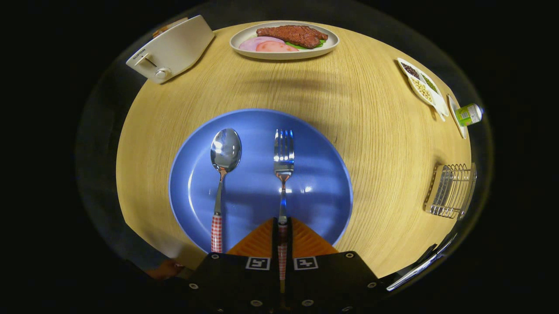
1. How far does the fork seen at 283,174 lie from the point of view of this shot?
roughly 15.1 cm
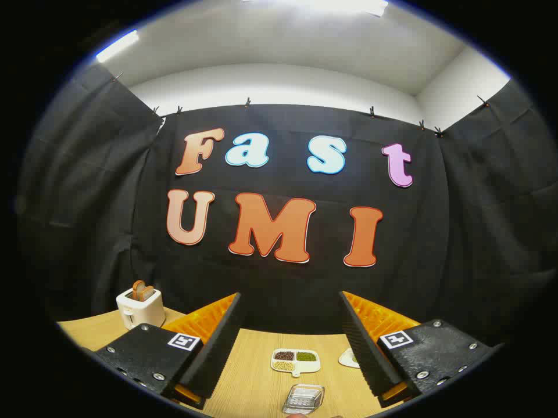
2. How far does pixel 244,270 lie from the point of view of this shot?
roughly 76.0 cm
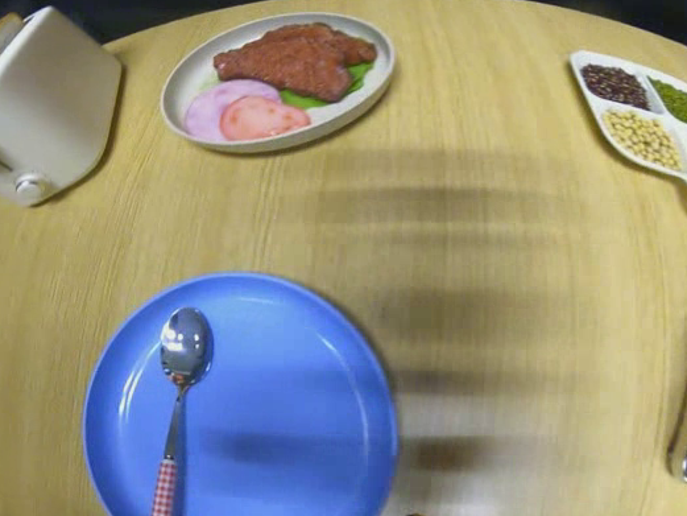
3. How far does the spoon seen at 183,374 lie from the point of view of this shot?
roughly 25.1 cm
